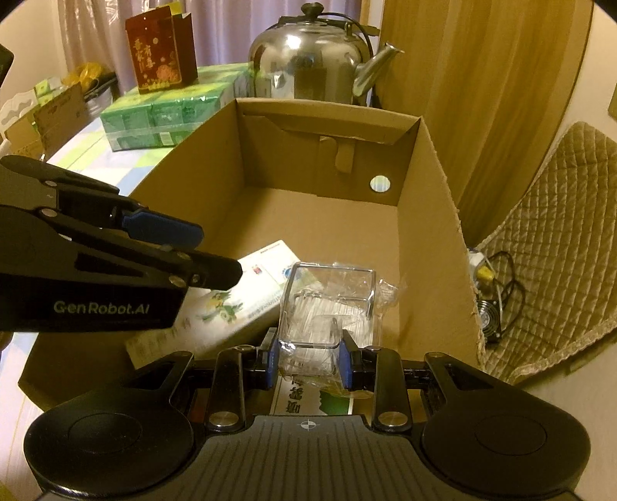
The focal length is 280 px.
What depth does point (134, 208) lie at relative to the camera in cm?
14.1

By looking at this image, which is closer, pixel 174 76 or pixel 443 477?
pixel 443 477

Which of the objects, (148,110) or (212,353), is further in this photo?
(148,110)

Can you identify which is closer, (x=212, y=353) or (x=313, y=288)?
(x=313, y=288)

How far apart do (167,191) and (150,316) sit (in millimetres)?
157

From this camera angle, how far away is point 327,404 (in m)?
0.185

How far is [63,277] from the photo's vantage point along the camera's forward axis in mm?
54

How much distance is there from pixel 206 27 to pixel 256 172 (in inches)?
51.38

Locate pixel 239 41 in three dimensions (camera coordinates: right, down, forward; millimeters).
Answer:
(-335, -1106, 1070)

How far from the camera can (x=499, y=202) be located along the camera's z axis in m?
0.687

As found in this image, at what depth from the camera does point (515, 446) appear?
0.128 feet

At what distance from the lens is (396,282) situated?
0.941ft

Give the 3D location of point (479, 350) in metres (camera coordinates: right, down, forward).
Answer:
(0.074, 0.036, 0.104)

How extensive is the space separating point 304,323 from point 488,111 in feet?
2.196

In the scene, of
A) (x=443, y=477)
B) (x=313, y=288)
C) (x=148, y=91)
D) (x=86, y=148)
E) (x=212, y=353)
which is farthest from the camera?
(x=86, y=148)

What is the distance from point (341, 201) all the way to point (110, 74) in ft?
5.493

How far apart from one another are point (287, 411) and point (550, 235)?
630mm

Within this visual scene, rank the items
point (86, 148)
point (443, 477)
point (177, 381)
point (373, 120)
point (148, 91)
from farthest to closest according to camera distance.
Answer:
point (86, 148)
point (148, 91)
point (373, 120)
point (177, 381)
point (443, 477)

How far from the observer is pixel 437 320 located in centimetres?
16.1

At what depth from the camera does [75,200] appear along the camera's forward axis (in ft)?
0.353

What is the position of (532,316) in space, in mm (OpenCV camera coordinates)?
(487, 109, 478)

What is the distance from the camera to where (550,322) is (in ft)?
1.369

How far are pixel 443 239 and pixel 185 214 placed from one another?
214 mm
